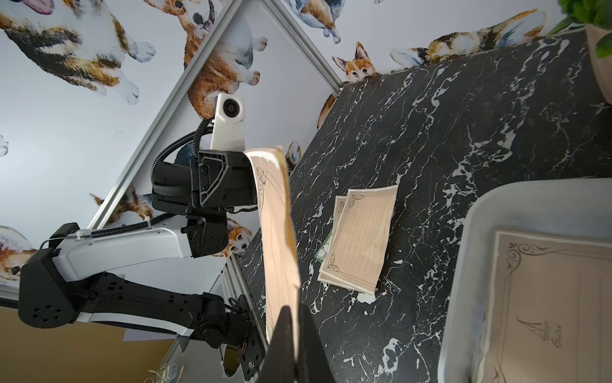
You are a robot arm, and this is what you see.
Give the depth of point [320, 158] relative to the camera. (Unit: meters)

0.688 m.

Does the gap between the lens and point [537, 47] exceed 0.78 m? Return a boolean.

False

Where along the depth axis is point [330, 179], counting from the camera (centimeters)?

59.9 cm.

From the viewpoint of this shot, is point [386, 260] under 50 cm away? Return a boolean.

True

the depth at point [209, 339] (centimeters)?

45.4 cm.

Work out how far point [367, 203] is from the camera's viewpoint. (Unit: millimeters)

443 mm.

